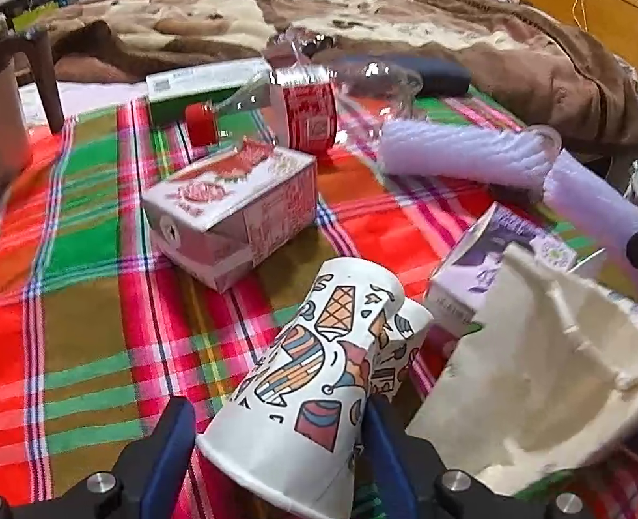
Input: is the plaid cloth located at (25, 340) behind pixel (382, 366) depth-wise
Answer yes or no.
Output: yes
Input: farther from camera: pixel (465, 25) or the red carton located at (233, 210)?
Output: pixel (465, 25)
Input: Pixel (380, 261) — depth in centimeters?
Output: 19.6 cm
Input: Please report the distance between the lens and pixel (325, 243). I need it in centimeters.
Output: 20.1 cm
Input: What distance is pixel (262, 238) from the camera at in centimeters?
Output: 17.5 cm
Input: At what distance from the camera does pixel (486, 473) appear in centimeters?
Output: 10.6 cm
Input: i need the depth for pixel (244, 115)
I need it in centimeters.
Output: 30.3 cm
